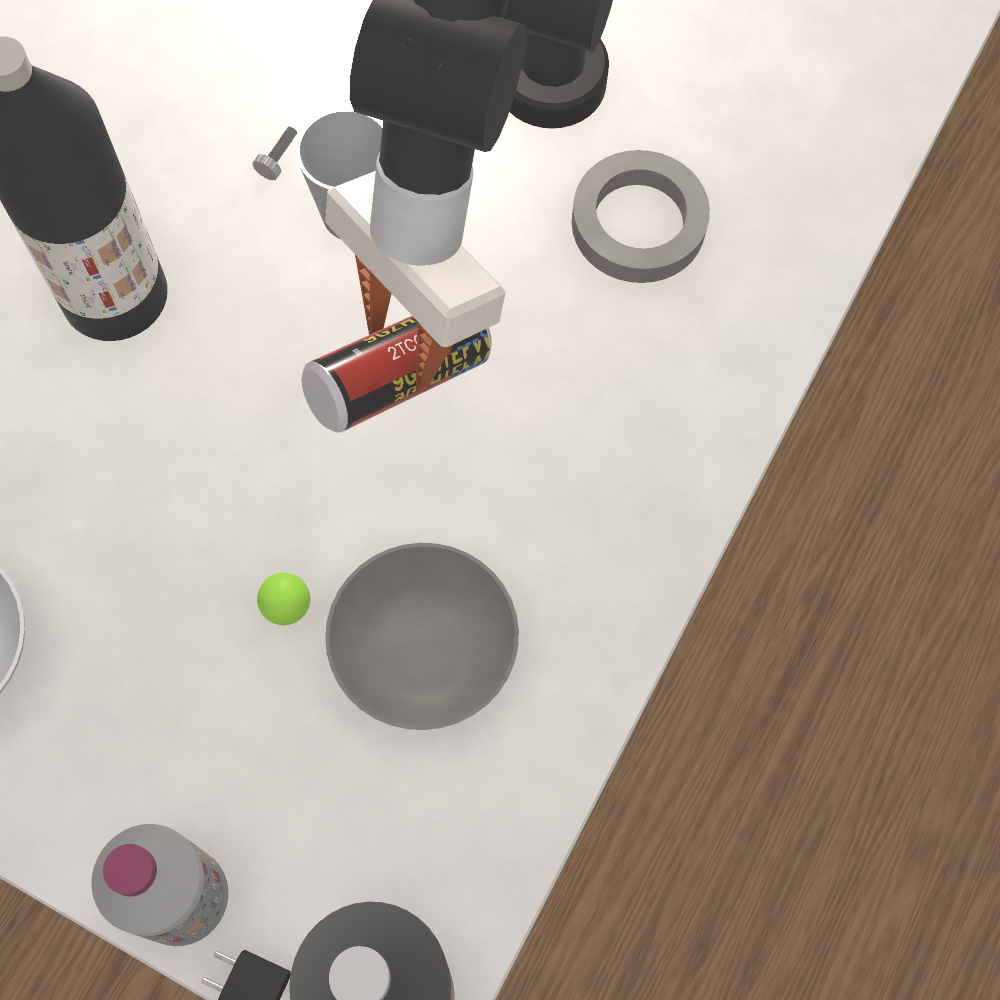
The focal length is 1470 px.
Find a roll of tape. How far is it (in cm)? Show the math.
Pixel: (649, 175)
Edge pixels: (574, 201), (705, 230)
Apparent span = sqrt((705 - 574)^2 + (230 - 201)^2) = 134 px
Physical span: about 11.1 cm
Depth = focal length * physical span / apparent span = 1470 * 11.1 / 134 = 121.8 cm
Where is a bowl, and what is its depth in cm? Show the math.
Pixel: (422, 636)
Edge pixels: (325, 636), (518, 636)
Apparent span = 518 - 325 = 193 px
Physical span: about 14.2 cm
Depth = focal length * physical span / apparent span = 1470 * 14.2 / 193 = 108.2 cm
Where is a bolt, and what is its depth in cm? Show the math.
Pixel: (271, 160)
Edge pixels: (261, 175), (293, 128)
Apparent span = sqrt((293 - 261)^2 + (175 - 128)^2) = 57 px
Physical span: about 5.1 cm
Depth = focal length * physical span / apparent span = 1470 * 5.1 / 57 = 131.5 cm
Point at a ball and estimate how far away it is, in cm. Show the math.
Pixel: (283, 598)
Edge pixels: (257, 598), (309, 598)
Apparent span = 309 - 257 = 52 px
Physical span: about 3.8 cm
Depth = focal length * physical span / apparent span = 1470 * 3.8 / 52 = 107.4 cm
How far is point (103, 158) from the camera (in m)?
1.016
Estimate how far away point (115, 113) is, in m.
1.281
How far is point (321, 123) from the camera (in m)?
1.175
